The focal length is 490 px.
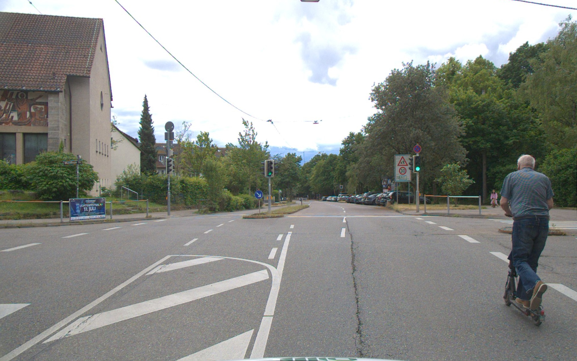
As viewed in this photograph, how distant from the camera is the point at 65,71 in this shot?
1312 inches

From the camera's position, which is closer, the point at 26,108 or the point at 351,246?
the point at 351,246

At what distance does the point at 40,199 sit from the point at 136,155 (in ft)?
135

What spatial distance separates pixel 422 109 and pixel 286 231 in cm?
2319

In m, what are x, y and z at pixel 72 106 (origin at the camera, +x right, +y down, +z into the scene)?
(-15.35, -4.74, 33.75)

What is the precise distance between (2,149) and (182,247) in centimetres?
2598

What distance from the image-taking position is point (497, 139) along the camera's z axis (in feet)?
151

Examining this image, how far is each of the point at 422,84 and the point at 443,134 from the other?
152 inches

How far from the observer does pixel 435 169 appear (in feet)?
121

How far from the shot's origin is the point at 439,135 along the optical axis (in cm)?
3536

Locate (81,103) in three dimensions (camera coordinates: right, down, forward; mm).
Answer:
(-14815, -4901, 33956)

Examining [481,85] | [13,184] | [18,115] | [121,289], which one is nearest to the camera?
[121,289]

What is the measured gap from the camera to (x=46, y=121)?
31661 millimetres

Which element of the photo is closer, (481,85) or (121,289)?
(121,289)

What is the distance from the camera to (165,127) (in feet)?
93.1

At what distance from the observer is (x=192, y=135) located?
2629 inches

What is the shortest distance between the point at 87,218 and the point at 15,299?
1595cm

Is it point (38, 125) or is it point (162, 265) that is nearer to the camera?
point (162, 265)

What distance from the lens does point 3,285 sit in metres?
7.34

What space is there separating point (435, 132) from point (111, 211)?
73.3 feet

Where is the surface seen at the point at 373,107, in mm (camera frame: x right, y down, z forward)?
(6464, -5348, 38999)

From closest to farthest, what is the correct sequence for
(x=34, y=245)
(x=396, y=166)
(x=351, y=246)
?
(x=351, y=246), (x=34, y=245), (x=396, y=166)

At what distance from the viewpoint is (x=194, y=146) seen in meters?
66.0
